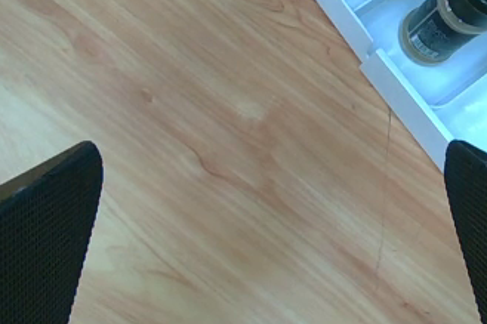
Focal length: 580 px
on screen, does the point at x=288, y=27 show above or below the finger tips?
above
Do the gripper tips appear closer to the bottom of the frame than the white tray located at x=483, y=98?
yes
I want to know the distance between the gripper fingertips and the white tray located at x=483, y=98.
27.8cm
